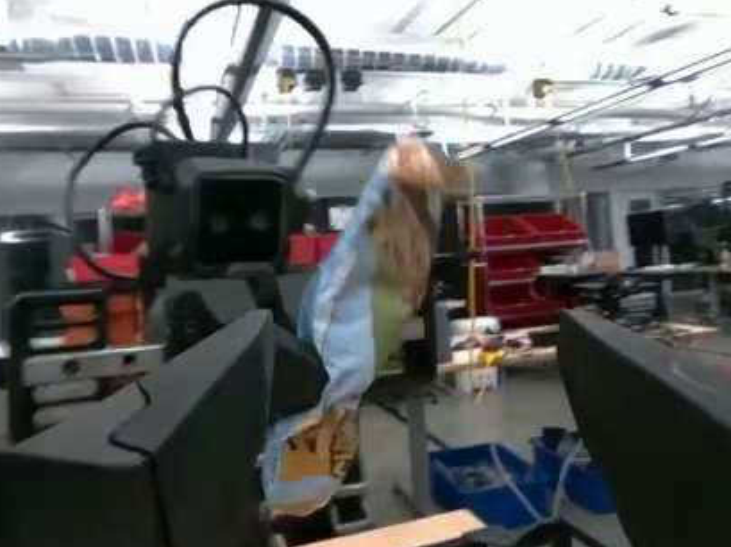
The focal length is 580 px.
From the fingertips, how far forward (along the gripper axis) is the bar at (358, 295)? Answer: 6.6 centimeters
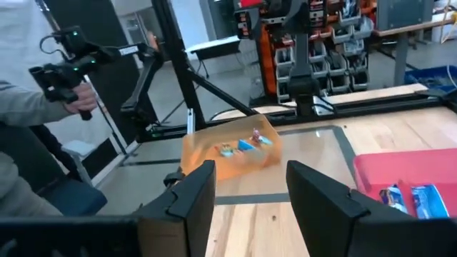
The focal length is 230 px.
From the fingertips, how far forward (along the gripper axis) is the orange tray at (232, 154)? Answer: 39.5 centimeters
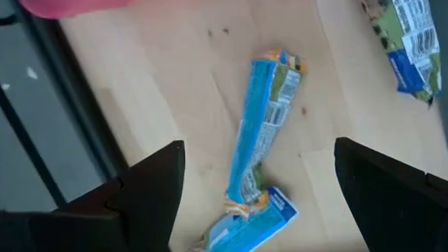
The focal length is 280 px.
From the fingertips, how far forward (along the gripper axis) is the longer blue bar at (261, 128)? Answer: 9.5 centimeters
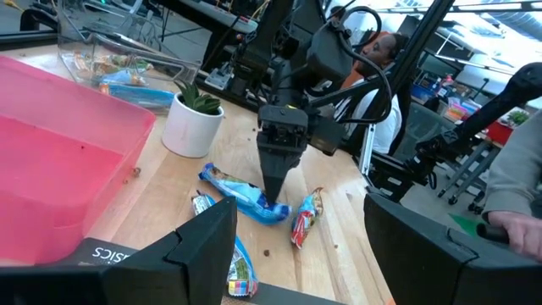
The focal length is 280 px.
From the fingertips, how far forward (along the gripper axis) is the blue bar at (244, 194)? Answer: 22.2 centimeters
